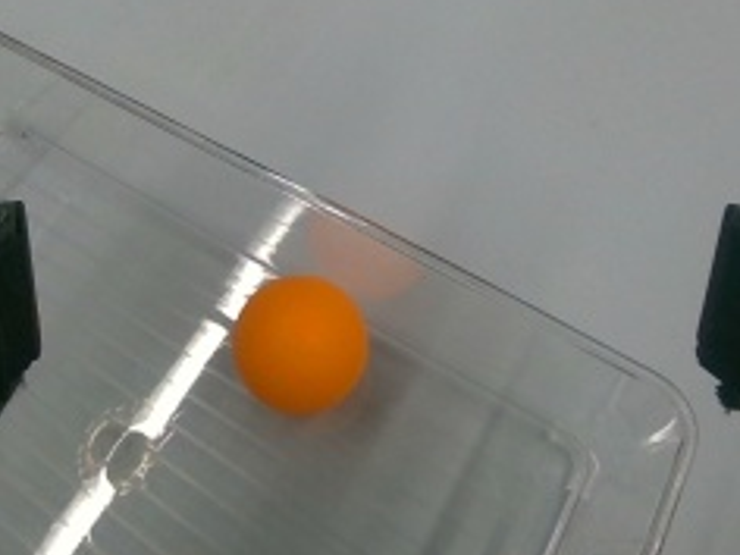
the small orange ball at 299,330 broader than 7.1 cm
no
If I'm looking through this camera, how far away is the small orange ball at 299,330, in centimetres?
The small orange ball at 299,330 sits about 18.8 cm away.
